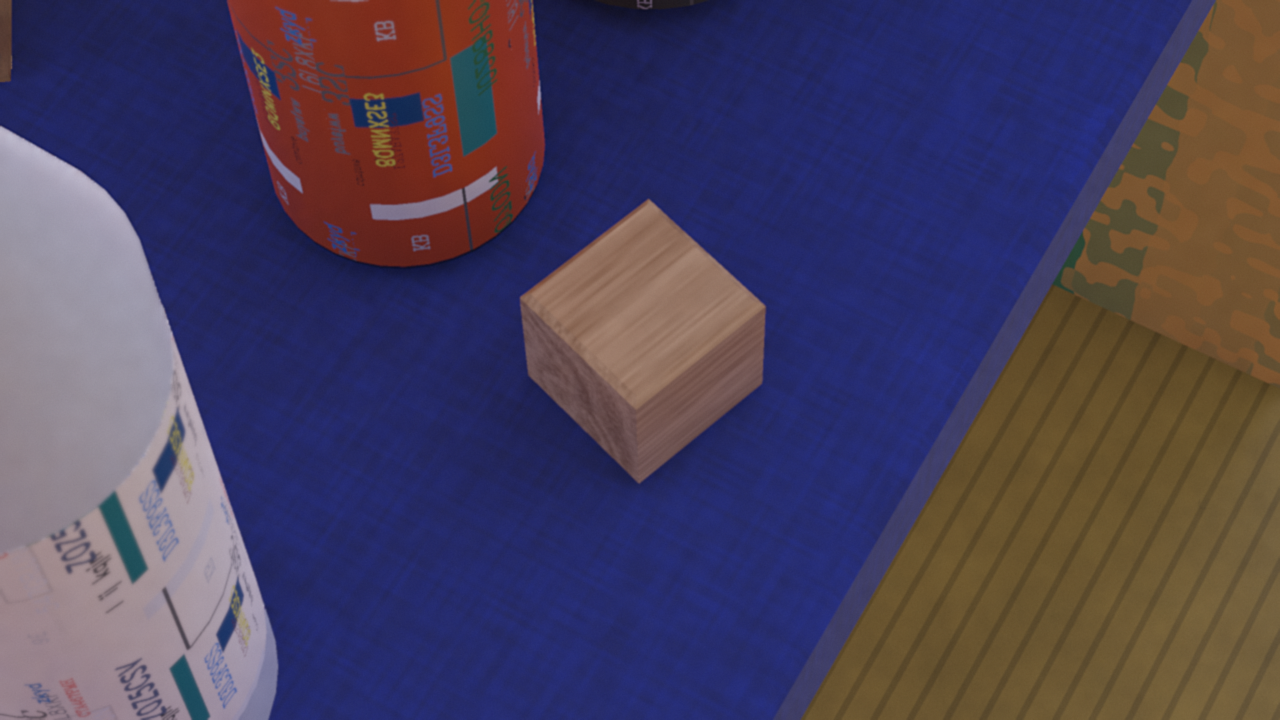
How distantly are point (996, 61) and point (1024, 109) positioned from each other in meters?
0.013

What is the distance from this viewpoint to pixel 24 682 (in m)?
0.391

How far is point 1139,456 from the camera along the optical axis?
4.634 feet

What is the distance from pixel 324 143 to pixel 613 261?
55 mm

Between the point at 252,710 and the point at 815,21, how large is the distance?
0.182 meters

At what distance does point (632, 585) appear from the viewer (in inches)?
18.43

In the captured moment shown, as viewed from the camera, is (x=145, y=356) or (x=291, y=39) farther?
(x=291, y=39)

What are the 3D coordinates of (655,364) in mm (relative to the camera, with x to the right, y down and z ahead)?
(3, 1, 455)

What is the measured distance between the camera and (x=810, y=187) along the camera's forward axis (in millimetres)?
509

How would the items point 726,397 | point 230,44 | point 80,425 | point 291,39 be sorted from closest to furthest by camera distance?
point 80,425 < point 291,39 < point 726,397 < point 230,44

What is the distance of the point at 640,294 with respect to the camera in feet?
1.517

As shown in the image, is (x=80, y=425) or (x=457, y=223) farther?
(x=457, y=223)

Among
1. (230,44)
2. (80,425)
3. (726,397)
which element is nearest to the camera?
(80,425)

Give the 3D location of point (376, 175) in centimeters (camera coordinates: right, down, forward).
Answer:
(-4.7, -3.3, 47.0)

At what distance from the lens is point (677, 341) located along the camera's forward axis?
1.501 ft

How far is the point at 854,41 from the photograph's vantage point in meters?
0.526

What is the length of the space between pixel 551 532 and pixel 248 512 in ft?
0.181

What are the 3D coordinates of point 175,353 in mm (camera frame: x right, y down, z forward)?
(-66, -1, 373)

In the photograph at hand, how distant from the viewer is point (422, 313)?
1.630 feet

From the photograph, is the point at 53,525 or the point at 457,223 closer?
the point at 53,525

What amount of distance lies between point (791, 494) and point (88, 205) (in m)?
0.169

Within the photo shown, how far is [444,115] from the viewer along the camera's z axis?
0.458m

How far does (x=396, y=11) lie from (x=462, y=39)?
18 mm
